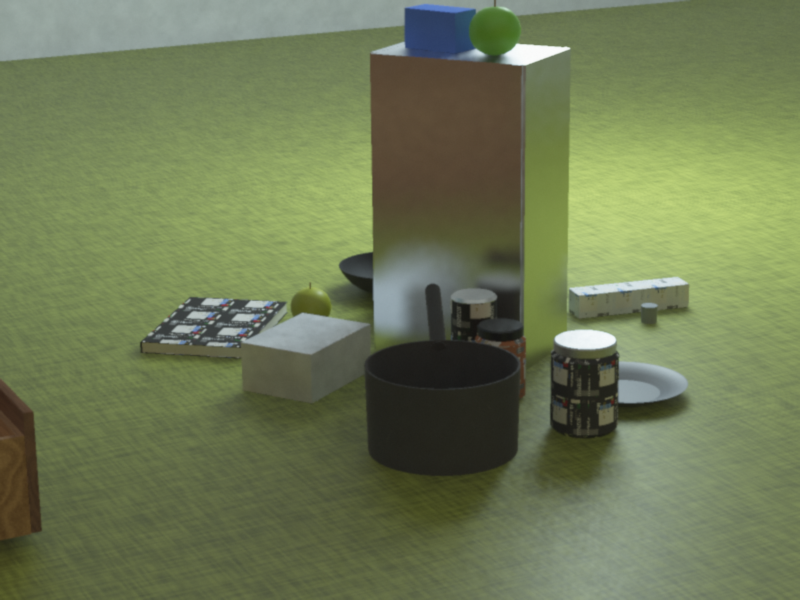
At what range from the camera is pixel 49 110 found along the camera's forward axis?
15.481ft

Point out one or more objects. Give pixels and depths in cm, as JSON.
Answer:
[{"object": "box", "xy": [305, 357], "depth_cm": 263.2}, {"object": "cap", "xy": [649, 313], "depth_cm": 297.5}]

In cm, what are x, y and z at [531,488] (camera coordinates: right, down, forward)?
(16.1, 23.1, 234.4)

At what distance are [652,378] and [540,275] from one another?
0.732ft

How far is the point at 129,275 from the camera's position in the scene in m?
3.281

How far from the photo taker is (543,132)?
272.1 cm

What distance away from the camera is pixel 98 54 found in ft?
18.133

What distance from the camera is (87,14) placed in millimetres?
5517

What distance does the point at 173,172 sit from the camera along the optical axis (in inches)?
159.11

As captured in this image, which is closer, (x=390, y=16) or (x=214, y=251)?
(x=214, y=251)

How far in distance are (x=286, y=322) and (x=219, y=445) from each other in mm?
322

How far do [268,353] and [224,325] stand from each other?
0.292 m

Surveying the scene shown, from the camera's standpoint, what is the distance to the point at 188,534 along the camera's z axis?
2222 millimetres

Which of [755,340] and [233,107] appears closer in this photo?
[755,340]

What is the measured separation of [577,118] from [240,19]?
5.077 feet

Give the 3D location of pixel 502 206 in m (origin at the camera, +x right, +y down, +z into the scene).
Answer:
(0.145, -0.132, 2.709)

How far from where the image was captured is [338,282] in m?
3.225

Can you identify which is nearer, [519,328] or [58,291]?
[519,328]
